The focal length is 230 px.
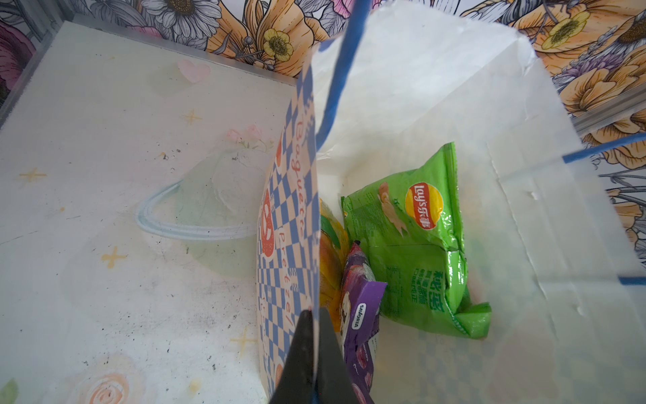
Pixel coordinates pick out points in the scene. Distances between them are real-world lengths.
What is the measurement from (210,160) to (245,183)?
0.205ft

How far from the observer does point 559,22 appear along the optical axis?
41.1cm

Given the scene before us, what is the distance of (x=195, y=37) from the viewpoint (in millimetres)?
429

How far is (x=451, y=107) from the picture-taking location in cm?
21.2

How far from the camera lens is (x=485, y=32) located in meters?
0.16

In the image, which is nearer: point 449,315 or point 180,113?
point 449,315

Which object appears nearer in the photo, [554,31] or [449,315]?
[449,315]

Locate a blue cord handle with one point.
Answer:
(338, 71)

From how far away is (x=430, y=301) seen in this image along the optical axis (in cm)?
19.9

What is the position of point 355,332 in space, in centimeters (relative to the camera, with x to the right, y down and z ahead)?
(3.6, 11.5, 20.2)

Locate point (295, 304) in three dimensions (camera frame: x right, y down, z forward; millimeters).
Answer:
(-9, 46, 102)

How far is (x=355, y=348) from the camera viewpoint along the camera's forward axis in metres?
0.21

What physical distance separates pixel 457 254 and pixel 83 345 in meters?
0.38

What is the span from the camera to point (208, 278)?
0.30 metres

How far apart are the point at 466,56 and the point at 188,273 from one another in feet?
1.20

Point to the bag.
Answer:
[286, 224]

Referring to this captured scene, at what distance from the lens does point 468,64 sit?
0.600 feet

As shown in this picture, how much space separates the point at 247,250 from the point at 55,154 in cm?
27.1

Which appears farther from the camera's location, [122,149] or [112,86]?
[112,86]
